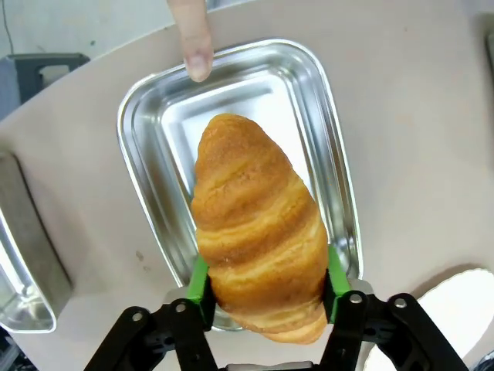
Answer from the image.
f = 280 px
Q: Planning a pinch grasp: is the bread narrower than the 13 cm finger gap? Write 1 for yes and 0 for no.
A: 1
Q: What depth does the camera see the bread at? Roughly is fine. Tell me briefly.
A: The bread sits 11 cm from the camera.
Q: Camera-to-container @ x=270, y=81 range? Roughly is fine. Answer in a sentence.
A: The distance between the lens and the container @ x=270, y=81 is 19 cm.
